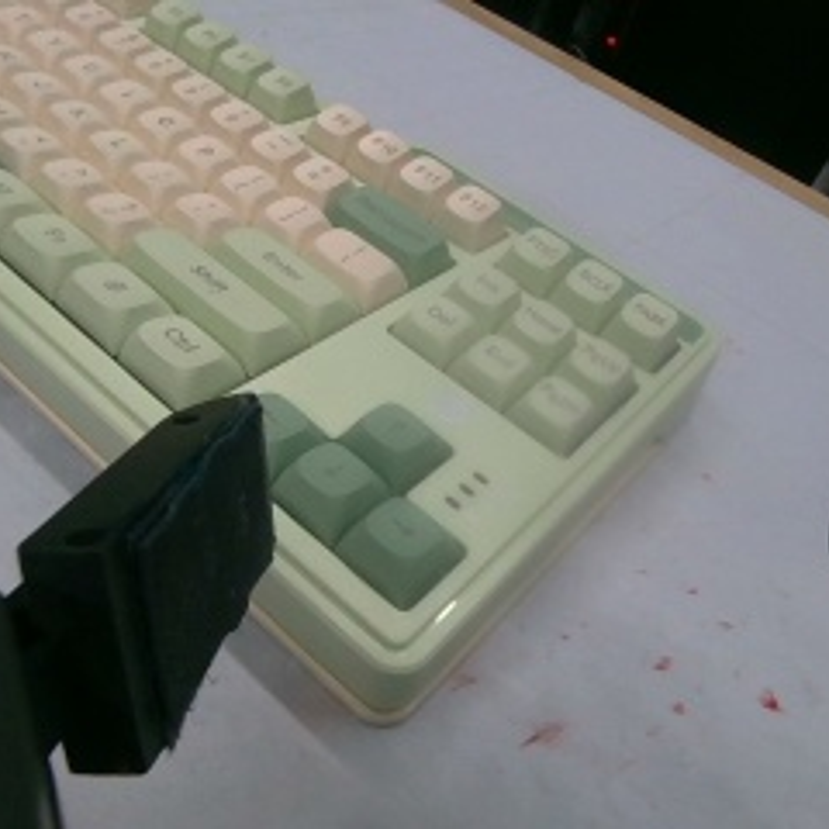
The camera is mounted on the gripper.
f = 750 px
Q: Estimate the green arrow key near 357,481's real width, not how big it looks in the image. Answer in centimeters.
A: approx. 1.7 cm
